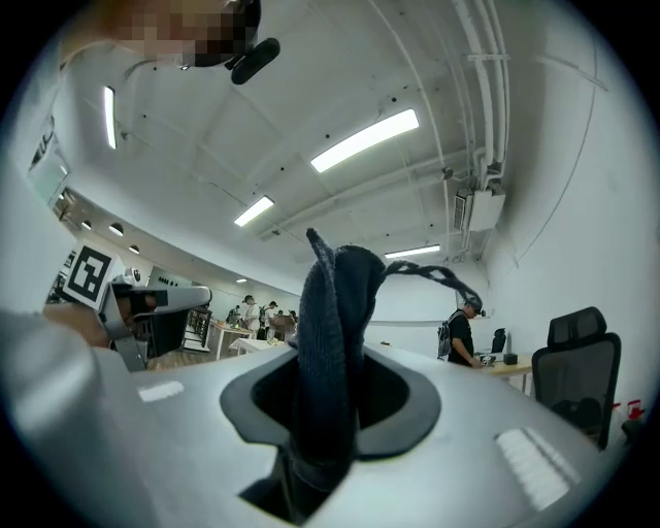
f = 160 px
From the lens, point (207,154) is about 2.18m away.
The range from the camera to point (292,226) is 3.88m.
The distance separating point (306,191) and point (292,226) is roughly 1.12m.
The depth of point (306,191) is 3.02m.
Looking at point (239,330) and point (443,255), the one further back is point (443,255).
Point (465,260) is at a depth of 3.63m.
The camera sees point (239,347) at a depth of 2.00m.
